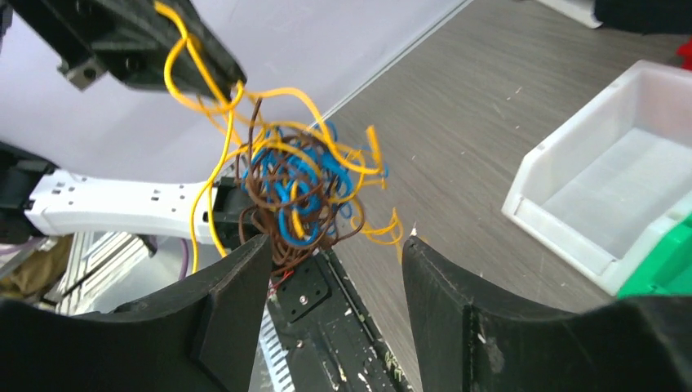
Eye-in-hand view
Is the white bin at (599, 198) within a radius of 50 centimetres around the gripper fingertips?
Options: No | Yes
Yes

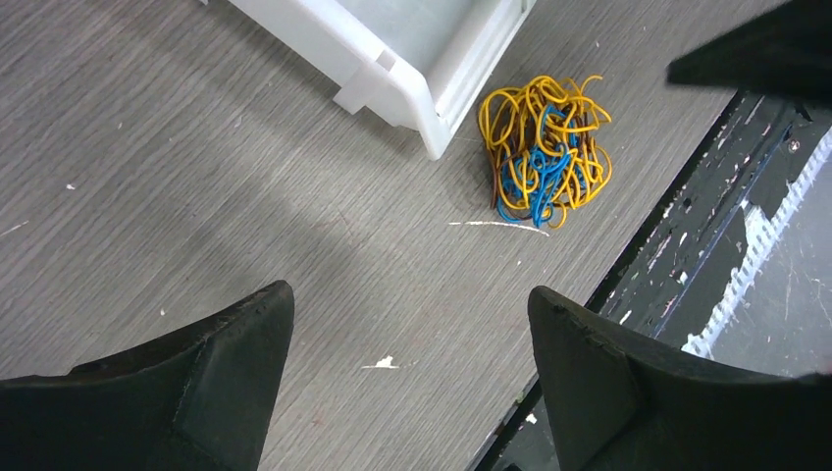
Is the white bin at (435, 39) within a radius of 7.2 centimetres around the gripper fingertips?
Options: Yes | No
No

